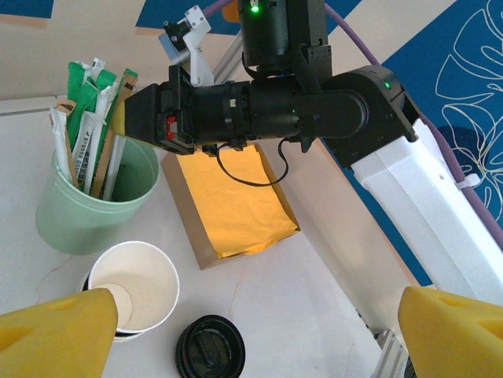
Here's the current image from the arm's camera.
how far is the hand from the green cup at pixel x=87, y=224 at the finger tips
29.9 cm
